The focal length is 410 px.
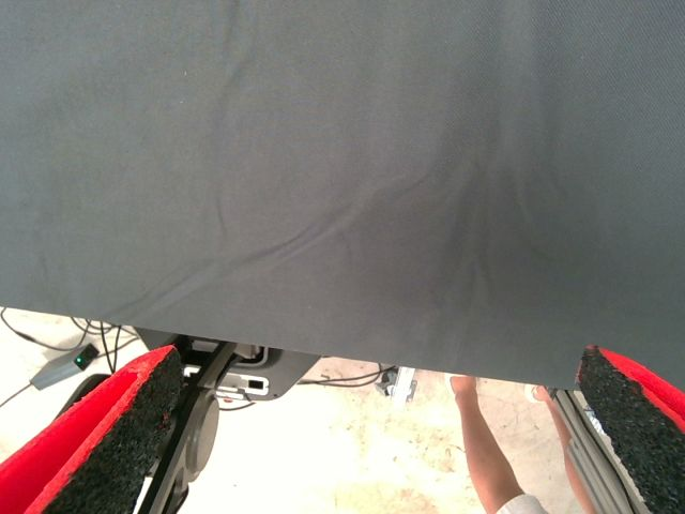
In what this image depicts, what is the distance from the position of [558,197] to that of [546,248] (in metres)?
0.03

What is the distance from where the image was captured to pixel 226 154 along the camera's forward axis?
0.22 metres

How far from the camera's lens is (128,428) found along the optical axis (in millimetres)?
74

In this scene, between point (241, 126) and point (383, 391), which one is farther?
point (383, 391)

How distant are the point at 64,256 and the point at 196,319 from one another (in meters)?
0.09

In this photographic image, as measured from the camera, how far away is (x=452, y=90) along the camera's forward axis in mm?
204

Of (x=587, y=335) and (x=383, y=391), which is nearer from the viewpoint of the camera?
(x=587, y=335)

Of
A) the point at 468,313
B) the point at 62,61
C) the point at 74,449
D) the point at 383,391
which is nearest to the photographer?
the point at 74,449

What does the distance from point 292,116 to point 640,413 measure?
7.49 inches

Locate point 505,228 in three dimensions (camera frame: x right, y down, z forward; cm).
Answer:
(9.2, -2.0, 23.5)

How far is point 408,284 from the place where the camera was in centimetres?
25.3

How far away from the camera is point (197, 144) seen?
8.61 inches

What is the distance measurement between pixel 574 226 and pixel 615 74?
79 mm

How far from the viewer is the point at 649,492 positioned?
0.07 metres

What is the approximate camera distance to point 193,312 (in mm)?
266

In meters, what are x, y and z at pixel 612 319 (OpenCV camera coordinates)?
(0.170, 0.035, 0.259)

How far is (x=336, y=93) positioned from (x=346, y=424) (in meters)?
1.18

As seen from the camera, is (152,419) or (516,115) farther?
(516,115)

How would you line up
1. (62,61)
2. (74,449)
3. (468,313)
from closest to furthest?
(74,449) → (62,61) → (468,313)

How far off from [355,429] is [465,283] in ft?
3.66

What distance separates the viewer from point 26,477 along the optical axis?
0.06m

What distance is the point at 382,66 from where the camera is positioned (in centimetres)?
20.2

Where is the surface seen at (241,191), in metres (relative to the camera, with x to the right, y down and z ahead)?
(-0.057, -0.041, 0.230)
